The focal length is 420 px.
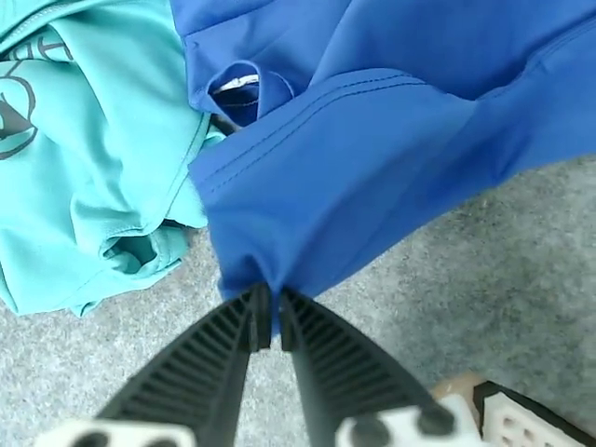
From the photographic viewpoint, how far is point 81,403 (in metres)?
0.27

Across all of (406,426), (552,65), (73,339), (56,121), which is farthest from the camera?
(73,339)

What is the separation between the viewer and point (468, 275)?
21.5 cm

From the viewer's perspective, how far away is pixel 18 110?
0.20 meters

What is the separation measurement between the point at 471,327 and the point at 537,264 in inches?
1.77

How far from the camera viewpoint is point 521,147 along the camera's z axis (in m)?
0.19

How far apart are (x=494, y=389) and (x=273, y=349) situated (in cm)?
11.7

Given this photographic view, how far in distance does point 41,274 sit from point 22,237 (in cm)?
2.3

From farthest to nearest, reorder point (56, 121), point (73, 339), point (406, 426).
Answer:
point (73, 339), point (56, 121), point (406, 426)

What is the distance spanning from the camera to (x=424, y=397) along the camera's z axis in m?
0.08

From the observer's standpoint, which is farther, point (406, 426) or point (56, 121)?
point (56, 121)

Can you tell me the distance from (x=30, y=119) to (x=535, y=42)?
0.24 meters

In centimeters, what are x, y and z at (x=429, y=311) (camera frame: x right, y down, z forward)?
(7.0, 4.5, 22.0)

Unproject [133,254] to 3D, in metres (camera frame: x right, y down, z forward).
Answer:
(-0.088, 0.016, 0.229)

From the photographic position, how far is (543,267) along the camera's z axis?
8.16 inches

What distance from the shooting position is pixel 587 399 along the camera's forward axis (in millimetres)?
207

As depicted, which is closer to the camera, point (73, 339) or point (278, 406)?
point (278, 406)

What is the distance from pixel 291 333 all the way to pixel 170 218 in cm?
13.1

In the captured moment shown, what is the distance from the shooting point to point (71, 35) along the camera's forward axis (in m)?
0.21

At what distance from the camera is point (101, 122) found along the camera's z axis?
0.21 meters

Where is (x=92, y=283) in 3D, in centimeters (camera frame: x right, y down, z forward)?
(-11.4, 3.3, 23.6)

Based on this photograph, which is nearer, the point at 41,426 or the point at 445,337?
the point at 445,337

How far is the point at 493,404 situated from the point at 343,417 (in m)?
0.17
